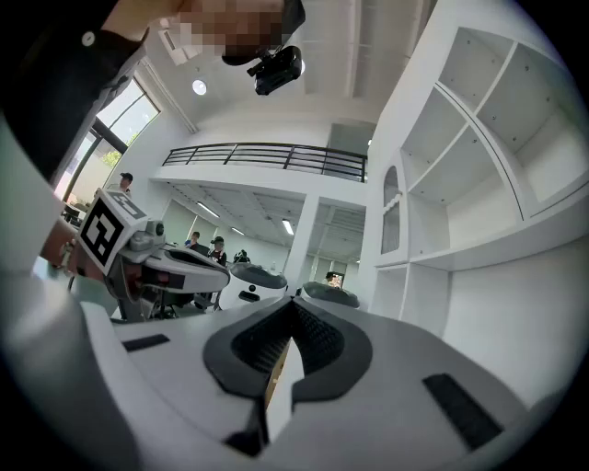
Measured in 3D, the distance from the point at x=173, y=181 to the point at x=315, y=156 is 3.98 m.
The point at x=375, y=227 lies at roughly 1.41 m from the camera.
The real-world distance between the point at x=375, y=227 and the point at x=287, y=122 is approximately 3.57 m.
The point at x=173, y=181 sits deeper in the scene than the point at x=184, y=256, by 3.01 m.
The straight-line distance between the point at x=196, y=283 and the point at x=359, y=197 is 2.35 m.
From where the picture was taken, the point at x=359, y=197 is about 2.10 m away.
